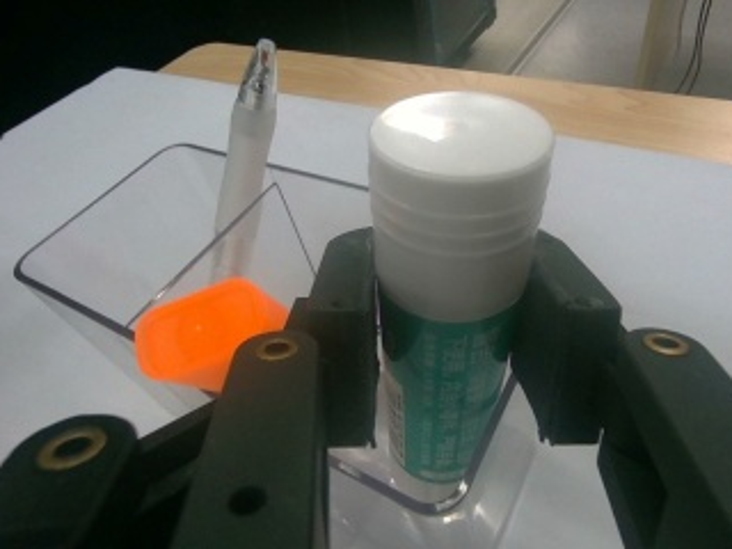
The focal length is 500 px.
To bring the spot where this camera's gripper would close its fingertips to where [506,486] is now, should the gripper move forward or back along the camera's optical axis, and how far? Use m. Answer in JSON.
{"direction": "forward", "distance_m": 0.057}

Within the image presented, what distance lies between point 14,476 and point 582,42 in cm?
214.5

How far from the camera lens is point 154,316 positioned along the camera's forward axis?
9.2 cm

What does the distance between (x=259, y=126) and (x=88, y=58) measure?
85.6 centimetres

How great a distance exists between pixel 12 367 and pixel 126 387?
69mm

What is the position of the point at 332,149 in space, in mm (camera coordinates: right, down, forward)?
(-21, -83, 332)

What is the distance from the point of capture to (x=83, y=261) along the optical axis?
0.149 metres

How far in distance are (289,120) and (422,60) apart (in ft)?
4.359

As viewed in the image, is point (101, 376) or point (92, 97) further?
point (92, 97)

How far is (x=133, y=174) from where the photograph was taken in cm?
15.7

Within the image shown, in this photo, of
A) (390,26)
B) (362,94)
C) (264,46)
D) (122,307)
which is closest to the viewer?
(264,46)

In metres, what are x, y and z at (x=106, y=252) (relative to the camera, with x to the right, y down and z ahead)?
(-0.077, -0.007, 0.154)

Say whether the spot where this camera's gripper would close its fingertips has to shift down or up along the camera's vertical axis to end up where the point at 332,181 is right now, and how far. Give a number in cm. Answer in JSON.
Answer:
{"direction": "up", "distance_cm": 3.1}

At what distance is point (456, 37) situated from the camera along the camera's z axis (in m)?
1.716

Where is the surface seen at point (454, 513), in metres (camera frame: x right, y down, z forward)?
(0.016, 0.044, 0.090)

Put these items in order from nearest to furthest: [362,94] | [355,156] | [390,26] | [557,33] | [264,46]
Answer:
[264,46] → [355,156] → [362,94] → [390,26] → [557,33]

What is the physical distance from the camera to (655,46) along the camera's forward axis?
51.81 inches

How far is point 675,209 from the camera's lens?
0.236 metres

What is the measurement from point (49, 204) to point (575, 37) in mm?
2002

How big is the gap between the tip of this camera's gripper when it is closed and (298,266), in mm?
67

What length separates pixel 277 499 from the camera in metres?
0.048

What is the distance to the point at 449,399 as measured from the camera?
0.093 m

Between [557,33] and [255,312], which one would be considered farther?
[557,33]

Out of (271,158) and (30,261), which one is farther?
(271,158)

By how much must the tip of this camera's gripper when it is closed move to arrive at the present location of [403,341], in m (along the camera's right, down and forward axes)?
(-0.011, 0.006, -0.021)

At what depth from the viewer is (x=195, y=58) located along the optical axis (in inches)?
21.08

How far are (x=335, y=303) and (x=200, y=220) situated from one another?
0.113 meters
